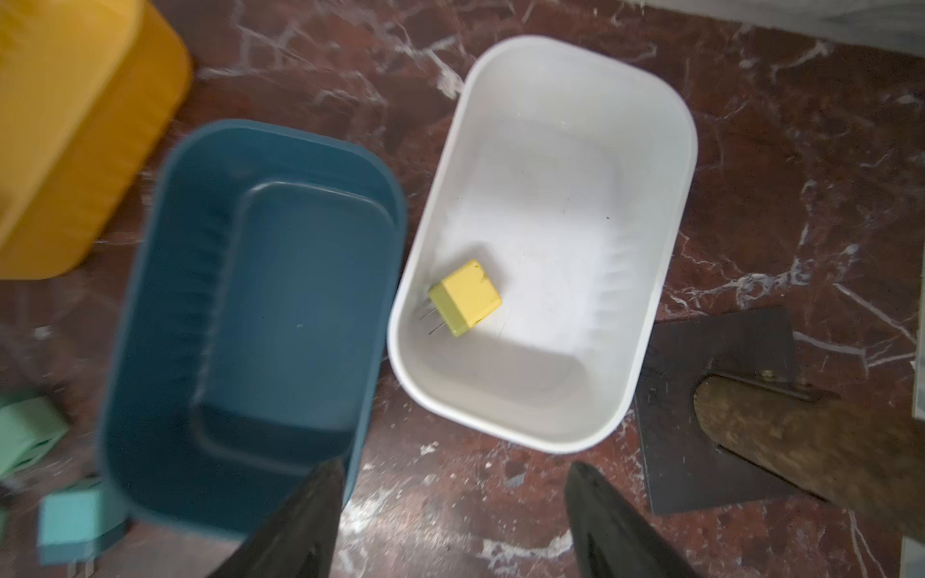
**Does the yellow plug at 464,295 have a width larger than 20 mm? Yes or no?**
Yes.

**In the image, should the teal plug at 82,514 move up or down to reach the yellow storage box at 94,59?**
Up.

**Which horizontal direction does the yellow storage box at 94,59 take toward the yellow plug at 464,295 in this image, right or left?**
Right.

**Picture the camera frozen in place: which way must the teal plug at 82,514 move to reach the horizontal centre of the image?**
Right.

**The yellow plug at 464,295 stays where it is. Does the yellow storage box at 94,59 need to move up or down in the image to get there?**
Down.

